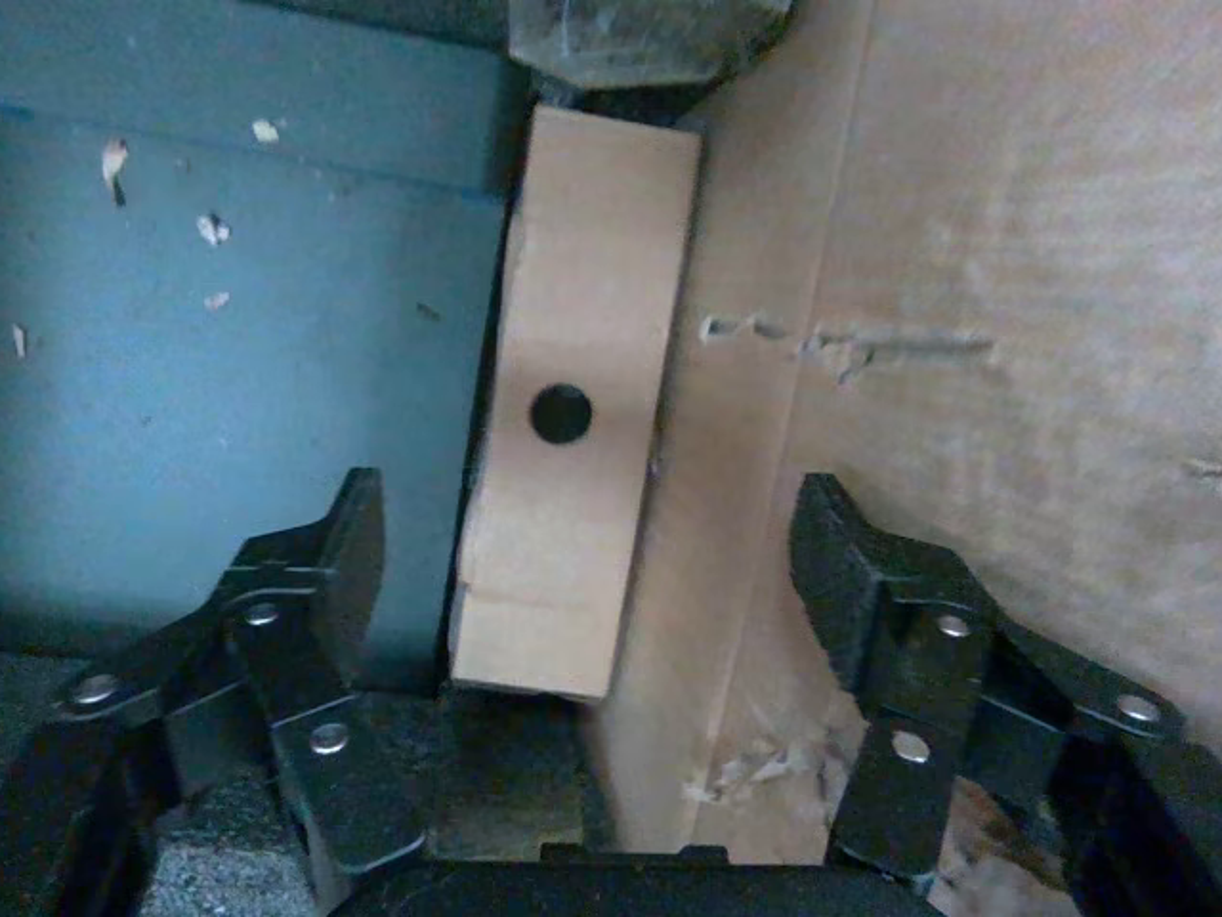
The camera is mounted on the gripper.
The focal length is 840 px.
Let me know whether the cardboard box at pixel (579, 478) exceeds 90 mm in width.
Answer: Nope
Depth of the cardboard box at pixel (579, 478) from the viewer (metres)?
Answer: It's 0.249 m away.
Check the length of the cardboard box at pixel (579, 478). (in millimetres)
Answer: Estimated 171 mm.
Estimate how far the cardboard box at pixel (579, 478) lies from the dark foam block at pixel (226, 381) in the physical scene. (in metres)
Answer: Best guess: 0.125 m.
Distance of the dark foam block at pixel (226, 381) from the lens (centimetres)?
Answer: 27.8 cm.
